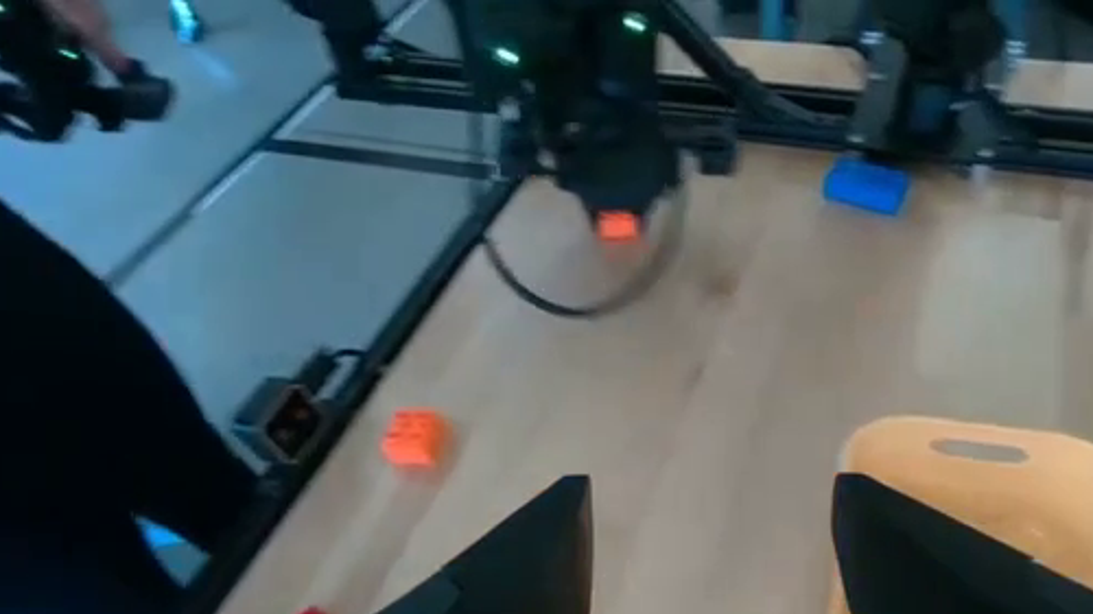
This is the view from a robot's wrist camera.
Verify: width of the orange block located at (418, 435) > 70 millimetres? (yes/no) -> no
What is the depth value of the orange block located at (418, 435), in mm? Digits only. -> 489
